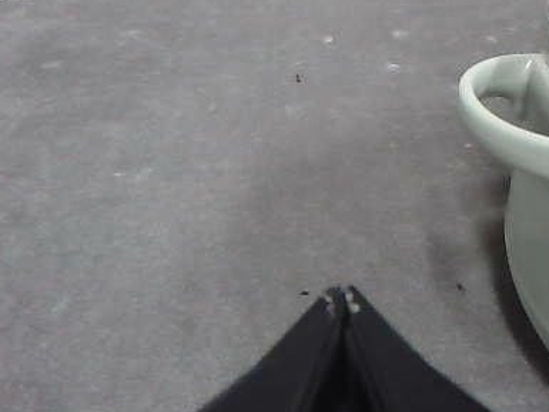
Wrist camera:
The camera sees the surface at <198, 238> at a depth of thirty-five centimetres.
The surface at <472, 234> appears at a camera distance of thirty-three centimetres.
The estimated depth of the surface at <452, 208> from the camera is thirty-five centimetres.
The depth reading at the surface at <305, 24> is sixty centimetres.
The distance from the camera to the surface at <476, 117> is nineteen centimetres.
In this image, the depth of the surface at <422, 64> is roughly fifty-one centimetres.
